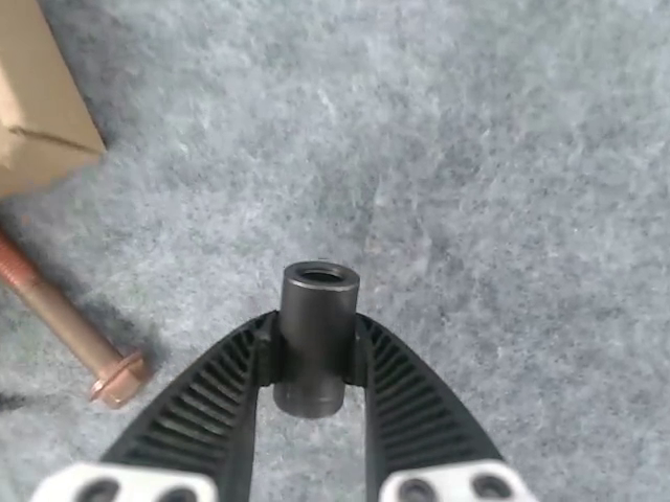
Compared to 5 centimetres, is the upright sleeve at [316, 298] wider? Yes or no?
no

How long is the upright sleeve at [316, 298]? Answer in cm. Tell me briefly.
That's around 4.1 centimetres.

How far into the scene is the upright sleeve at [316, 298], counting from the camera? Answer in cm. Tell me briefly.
I'd estimate 11.5 centimetres.

